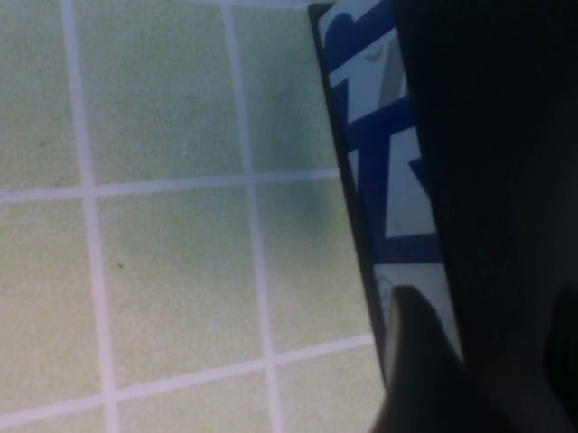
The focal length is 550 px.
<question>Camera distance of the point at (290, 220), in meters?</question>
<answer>Maybe 0.148 m.</answer>
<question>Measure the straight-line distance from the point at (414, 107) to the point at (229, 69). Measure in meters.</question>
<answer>My estimate is 0.050 m.</answer>
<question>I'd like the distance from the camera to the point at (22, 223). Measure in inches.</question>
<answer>Roughly 4.8 in.</answer>
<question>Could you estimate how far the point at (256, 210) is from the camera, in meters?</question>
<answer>About 0.144 m.</answer>
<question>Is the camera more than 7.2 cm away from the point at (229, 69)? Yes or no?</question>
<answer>yes</answer>
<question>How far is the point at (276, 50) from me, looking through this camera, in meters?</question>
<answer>Its depth is about 0.152 m.</answer>
